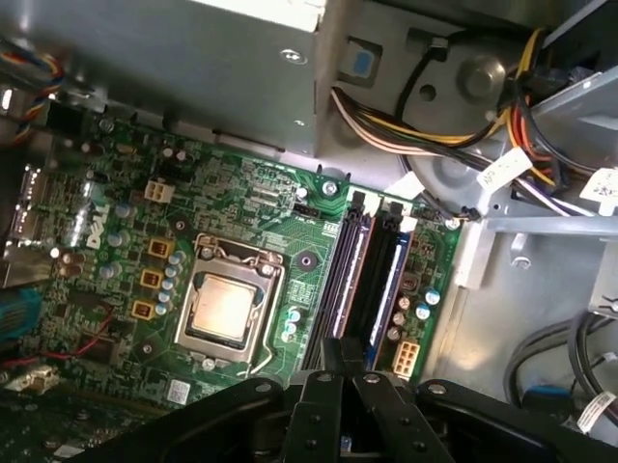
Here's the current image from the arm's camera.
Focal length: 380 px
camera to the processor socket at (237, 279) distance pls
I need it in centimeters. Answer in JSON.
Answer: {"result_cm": 21.4}
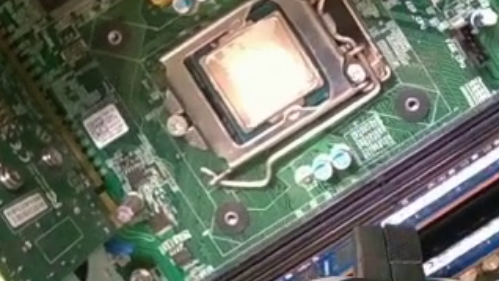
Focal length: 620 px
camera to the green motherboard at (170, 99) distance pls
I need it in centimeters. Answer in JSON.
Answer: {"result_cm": 21.4}
